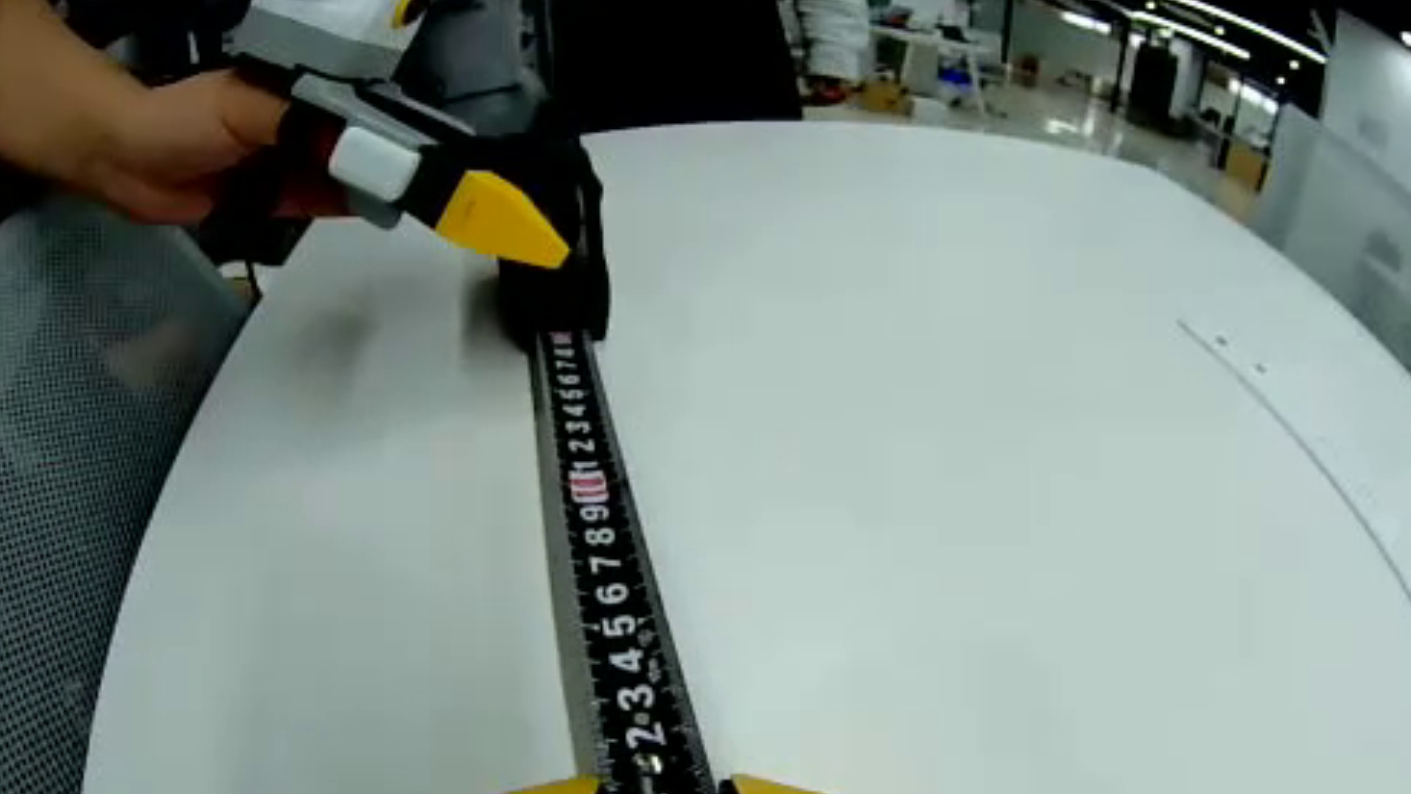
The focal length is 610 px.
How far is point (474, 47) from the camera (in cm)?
107.4
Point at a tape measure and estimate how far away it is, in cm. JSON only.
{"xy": [624, 679], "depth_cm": 13.2}
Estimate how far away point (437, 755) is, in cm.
12.9
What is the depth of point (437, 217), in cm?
19.7
